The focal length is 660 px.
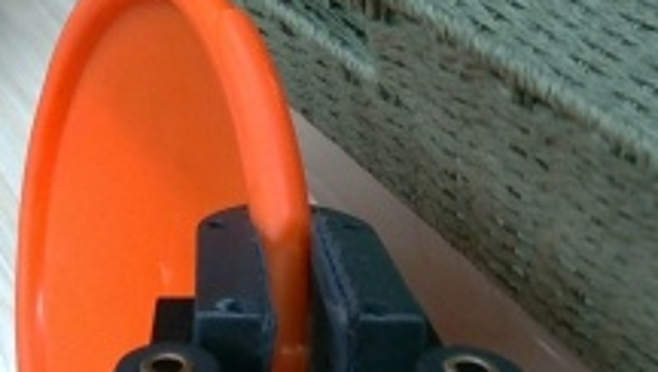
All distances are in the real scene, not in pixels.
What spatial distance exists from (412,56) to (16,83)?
0.953 ft

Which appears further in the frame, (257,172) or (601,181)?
(601,181)

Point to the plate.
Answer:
[138, 196]

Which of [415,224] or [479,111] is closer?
[479,111]

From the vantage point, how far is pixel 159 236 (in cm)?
18.5

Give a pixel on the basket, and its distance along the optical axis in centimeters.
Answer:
(601,41), 32.2 centimeters

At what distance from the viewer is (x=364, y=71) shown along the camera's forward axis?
248 millimetres

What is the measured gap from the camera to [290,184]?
95 mm

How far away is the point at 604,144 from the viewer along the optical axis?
16.6 centimetres

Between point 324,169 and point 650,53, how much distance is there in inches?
5.77

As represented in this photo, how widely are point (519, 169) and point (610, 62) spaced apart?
139 mm

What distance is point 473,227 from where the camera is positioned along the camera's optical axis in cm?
25.4

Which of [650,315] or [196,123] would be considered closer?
[196,123]

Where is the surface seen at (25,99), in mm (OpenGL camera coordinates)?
(-186, 54, -385)

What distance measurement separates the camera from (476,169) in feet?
0.732

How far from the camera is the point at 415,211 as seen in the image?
0.292m

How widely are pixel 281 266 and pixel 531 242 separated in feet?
0.491

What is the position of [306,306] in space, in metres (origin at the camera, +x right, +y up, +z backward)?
(-0.003, -0.016, -0.091)

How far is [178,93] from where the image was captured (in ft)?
0.562
